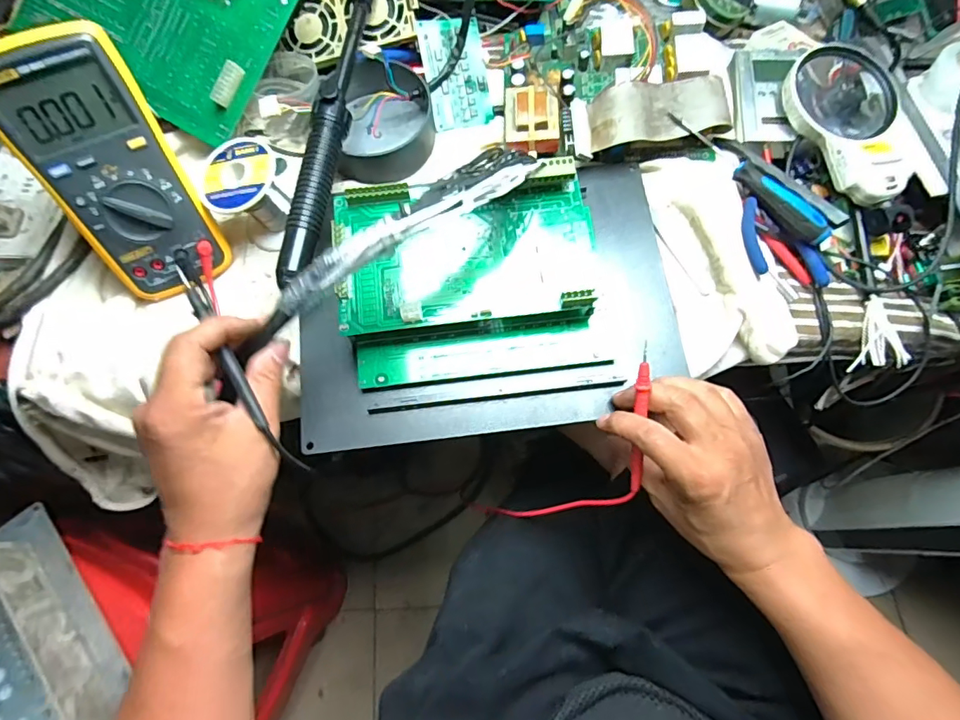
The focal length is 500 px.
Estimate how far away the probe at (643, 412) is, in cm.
36.2
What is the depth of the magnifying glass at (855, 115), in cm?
42.5
